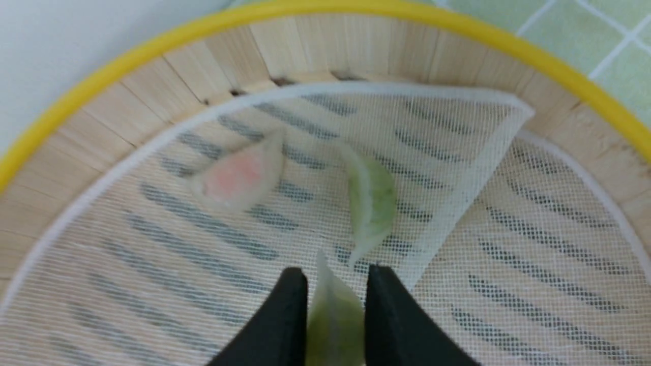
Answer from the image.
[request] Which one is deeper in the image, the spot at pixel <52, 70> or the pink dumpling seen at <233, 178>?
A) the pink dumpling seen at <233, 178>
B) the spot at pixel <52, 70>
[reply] B)
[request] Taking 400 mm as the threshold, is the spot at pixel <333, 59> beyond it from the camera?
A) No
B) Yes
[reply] A)
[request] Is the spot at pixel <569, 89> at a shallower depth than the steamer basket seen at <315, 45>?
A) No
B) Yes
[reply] B)
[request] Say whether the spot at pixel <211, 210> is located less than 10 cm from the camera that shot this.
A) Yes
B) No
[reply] B)
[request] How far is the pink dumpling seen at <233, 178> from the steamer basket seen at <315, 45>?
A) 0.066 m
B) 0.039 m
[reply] A)
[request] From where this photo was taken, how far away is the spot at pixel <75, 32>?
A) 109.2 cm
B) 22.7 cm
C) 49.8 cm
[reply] B)
